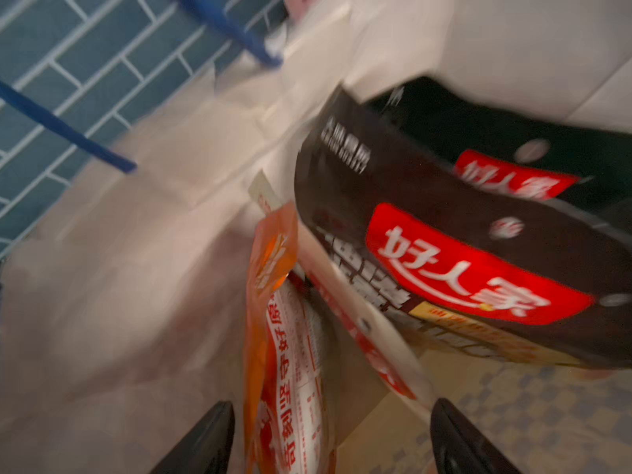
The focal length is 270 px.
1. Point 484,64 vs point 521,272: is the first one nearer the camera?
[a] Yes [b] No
b
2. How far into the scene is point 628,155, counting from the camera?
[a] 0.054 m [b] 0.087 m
b
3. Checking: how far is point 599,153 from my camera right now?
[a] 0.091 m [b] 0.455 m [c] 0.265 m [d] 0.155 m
a
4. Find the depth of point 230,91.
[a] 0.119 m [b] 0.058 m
a
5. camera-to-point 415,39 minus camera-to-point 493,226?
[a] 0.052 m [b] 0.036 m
a
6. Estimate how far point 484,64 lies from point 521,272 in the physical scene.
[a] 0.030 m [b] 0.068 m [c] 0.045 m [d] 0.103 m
d
